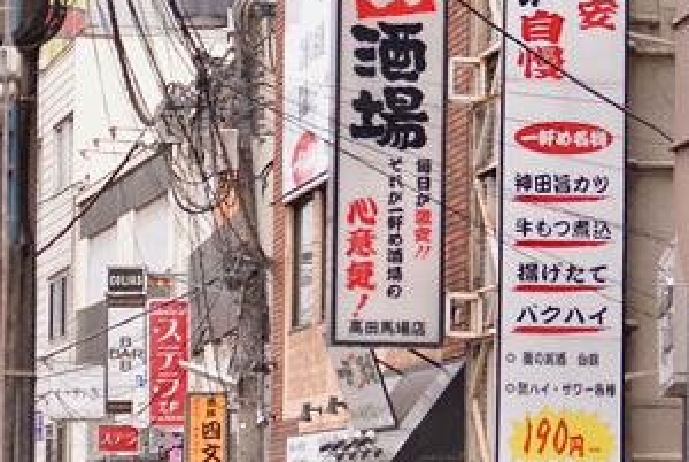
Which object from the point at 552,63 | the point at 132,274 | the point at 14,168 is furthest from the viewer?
the point at 132,274

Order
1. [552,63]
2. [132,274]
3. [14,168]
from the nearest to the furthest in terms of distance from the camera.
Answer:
[14,168] < [552,63] < [132,274]

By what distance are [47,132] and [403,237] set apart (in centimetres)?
4444

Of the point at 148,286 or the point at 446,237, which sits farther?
the point at 148,286

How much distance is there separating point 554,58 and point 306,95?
31.1ft

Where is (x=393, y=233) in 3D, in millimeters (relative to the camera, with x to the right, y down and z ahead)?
(493, 23, 24680)

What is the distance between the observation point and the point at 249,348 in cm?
3490

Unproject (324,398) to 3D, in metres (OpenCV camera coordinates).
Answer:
(-0.26, 2.22, 32.81)

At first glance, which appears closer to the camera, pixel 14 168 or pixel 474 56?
pixel 14 168

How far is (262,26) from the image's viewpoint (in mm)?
37245

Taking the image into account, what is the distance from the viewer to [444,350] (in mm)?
27073

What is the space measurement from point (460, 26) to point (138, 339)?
30.8 meters

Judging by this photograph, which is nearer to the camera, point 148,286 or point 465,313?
point 465,313

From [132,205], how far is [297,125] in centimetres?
2347

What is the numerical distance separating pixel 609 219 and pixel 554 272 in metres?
0.74

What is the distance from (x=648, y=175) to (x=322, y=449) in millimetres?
8900

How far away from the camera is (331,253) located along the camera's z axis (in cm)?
2450

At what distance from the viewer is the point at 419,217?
80.9ft

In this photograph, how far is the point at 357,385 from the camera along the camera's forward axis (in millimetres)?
27646

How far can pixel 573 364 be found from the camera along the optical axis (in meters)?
24.1

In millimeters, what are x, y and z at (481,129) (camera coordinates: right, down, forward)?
(1442, -1067, 26072)

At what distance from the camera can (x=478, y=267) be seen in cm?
2612

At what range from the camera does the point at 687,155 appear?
645 inches
